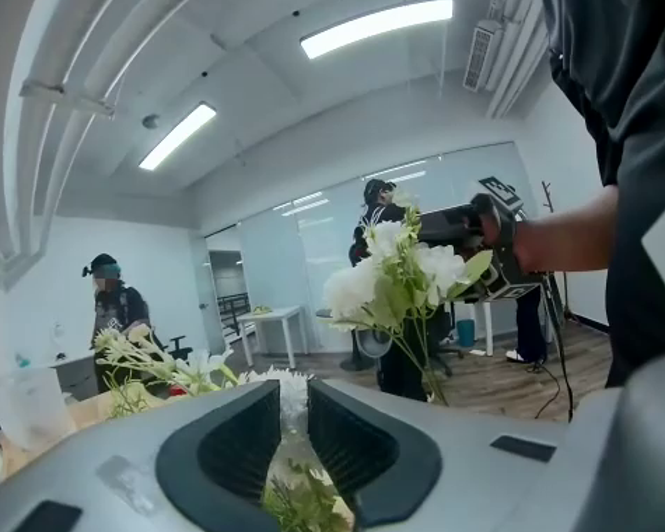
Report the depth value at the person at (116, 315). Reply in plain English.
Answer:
The camera is separated from the person at (116, 315) by 3.4 feet.
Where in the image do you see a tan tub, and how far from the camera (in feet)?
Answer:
I can't answer that: there isn't a tan tub in the photo.
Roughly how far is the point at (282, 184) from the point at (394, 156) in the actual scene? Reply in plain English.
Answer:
From the point at (282, 184) to the point at (394, 156) it is 5.2 feet.
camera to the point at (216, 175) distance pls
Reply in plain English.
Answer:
The distance from the camera to the point at (216, 175) is 10.4 feet.
